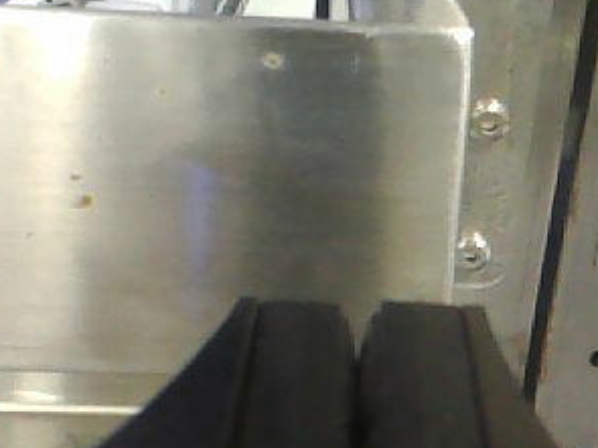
Input: Distance of the spot at (x=65, y=217) from the lens in millimeters?
Output: 186 mm from the camera.
Input: Is the spot at (x=309, y=153) farther from the camera than the spot at (x=410, y=309), or is it the other way around?
Output: The spot at (x=309, y=153) is further.
Input: How far does the spot at (x=108, y=230) lie from the point of view of this shot in millimeters?
Output: It's 187 mm away.
Input: How far is it from the spot at (x=357, y=343) over to the spot at (x=410, y=309) in millimeters?
Output: Straight line: 69 mm.
